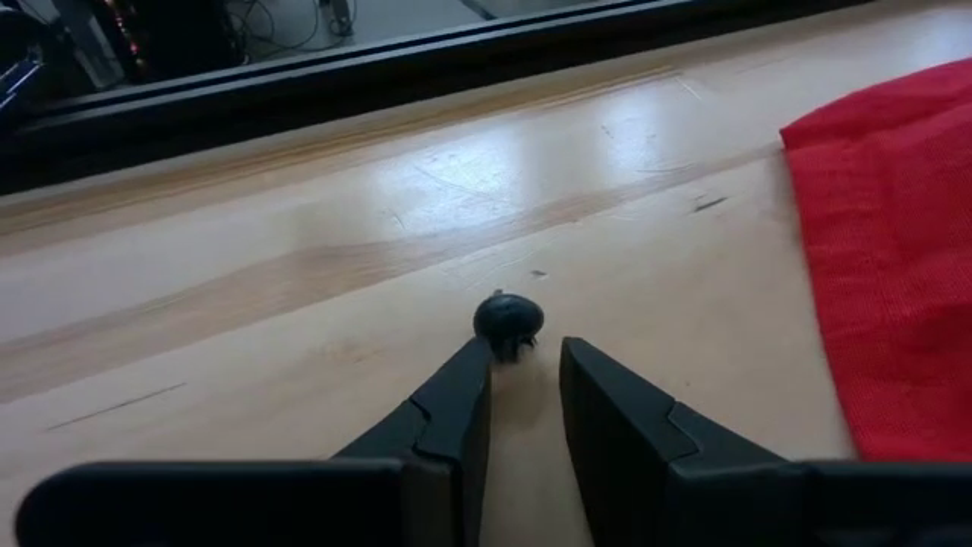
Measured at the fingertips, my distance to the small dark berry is 1.1cm.
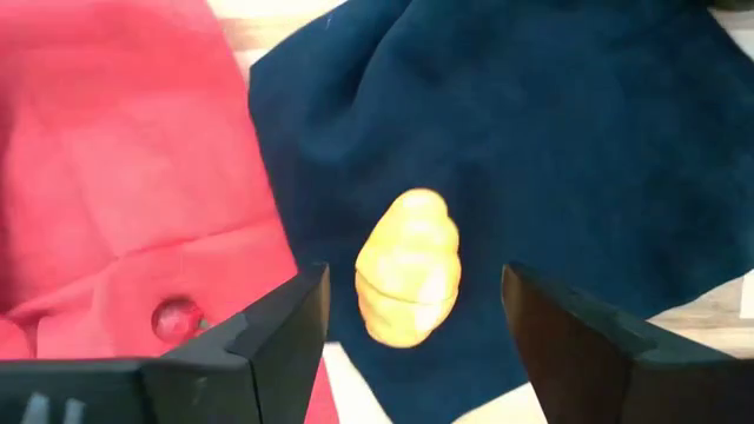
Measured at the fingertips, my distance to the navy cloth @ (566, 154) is 11.0cm.
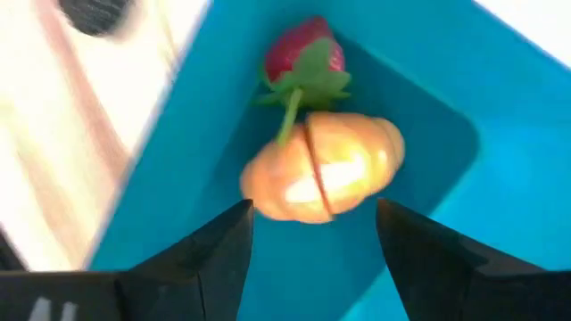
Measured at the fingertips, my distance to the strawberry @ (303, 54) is 5.6cm.
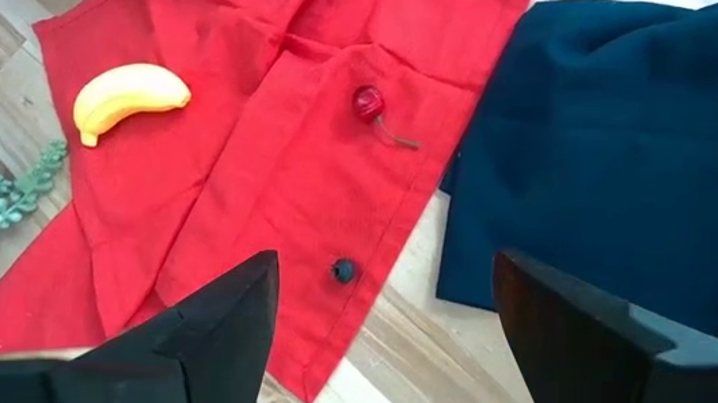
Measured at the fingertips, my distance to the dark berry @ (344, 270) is 16.7cm.
